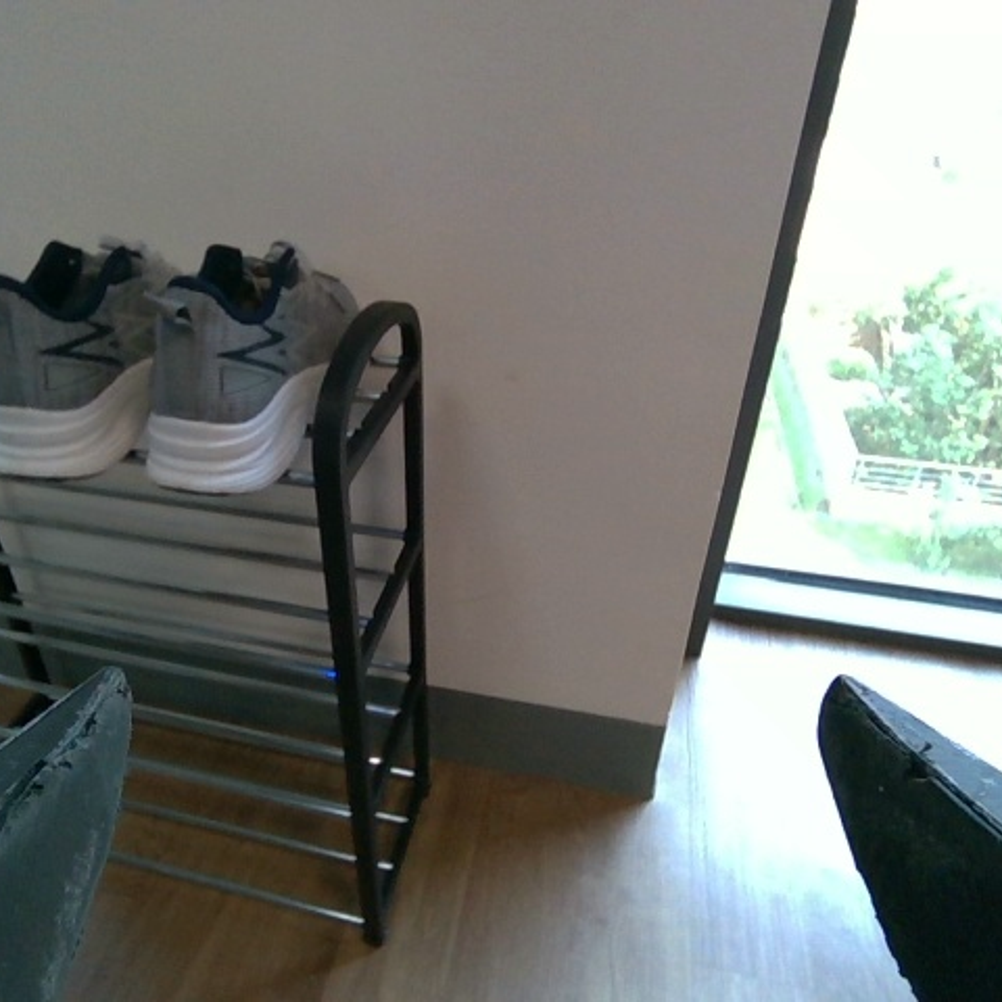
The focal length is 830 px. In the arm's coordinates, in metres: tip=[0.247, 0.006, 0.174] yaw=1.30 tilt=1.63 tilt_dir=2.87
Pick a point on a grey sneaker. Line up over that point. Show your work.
Grey sneaker: at (251, 328)
Going straight down, the gripper lands: below the image
Gap right in the image ≈ -0.096 m
Gap up in the image ≈ 0.367 m
Image right, in the arm's axes = (cos(yaw), sin(yaw)) = (cos(1.30), sin(1.30)) = (0.267, 0.964)
Image up, in the arm's axes = (-sin(yaw), cos(yaw)) = (-0.964, 0.267)
Move = gap right · image right + gap up · image up = -0.096 · (0.267, 0.964) + 0.367 · (-0.964, 0.267) = (-0.379, 0.005) m
Goal = tip + move = (0.247, 0.006) + (-0.379, 0.005) = (-0.132, 0.011) m
Length of the move = √((-0.379)² + 0.005²) = 0.379 m
Lined up before the move (within 0.02 m)? 0.379 ≥ 0.02, so no
